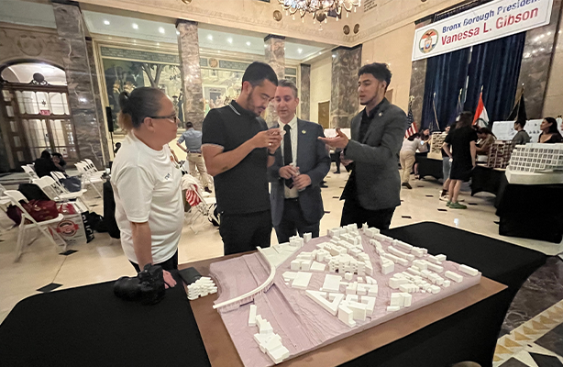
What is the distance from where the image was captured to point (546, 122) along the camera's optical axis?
4.50m

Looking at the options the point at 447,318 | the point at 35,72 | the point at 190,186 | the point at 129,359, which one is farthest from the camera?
the point at 35,72

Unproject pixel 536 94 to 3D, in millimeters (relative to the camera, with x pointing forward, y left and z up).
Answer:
(6395, -6206, 2173)

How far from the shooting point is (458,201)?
5348 mm

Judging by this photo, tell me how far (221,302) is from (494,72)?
30.7 feet

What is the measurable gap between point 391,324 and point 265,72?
1188mm

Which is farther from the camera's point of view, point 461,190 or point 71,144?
point 71,144

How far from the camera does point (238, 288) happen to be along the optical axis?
36.1 inches

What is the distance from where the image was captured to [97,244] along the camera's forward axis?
3.61 meters

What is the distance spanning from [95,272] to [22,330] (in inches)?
99.6

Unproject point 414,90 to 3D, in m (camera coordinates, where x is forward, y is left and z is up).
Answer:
(9.20, -4.66, 3.25)

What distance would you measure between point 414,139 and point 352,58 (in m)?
6.18

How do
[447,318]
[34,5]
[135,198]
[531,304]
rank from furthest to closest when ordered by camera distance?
1. [34,5]
2. [531,304]
3. [135,198]
4. [447,318]

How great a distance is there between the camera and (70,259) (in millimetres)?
3186

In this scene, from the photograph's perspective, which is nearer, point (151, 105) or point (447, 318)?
point (447, 318)

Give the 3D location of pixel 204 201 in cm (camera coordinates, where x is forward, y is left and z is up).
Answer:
(398, 116, -27)

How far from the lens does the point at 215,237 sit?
3811 millimetres

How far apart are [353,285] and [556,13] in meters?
8.73

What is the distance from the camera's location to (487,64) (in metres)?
7.31

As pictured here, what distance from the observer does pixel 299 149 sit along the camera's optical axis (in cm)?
191

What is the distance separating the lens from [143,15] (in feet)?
26.3

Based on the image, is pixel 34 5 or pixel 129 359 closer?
pixel 129 359

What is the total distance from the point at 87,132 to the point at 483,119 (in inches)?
449
